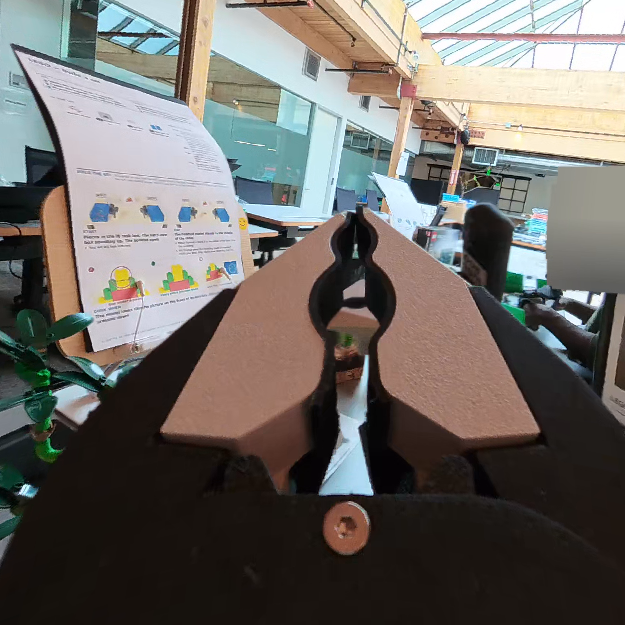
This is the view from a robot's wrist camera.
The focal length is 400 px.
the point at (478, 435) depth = 2.6 inches
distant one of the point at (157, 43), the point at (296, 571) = the point at (157, 43)
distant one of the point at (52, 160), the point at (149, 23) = the point at (149, 23)
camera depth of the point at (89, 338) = 21.2 inches
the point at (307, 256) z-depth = 4.2 inches
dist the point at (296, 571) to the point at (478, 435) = 1.3 inches
